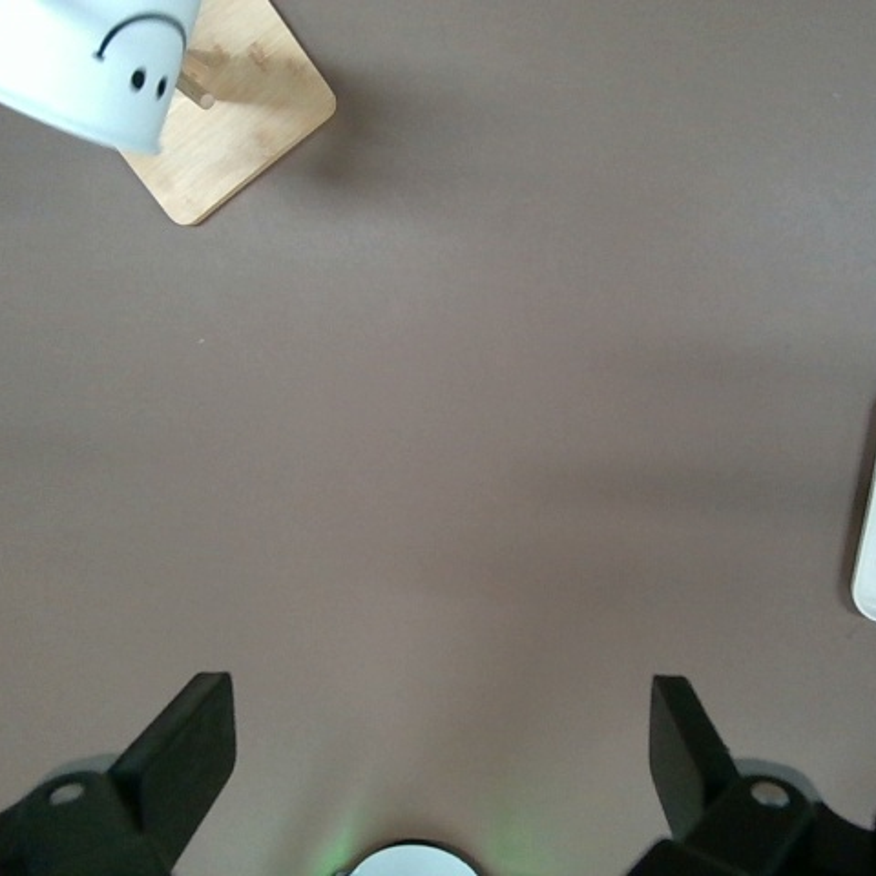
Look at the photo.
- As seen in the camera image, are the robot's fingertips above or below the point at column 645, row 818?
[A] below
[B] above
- [B]
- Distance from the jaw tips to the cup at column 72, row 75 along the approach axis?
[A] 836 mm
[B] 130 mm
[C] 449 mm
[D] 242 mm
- [B]
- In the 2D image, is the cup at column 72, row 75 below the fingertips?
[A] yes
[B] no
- [B]
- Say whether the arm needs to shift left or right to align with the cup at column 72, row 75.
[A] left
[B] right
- [A]
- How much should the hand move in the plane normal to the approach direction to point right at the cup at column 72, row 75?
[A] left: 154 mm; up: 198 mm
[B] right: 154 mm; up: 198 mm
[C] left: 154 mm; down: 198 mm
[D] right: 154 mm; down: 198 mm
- [A]
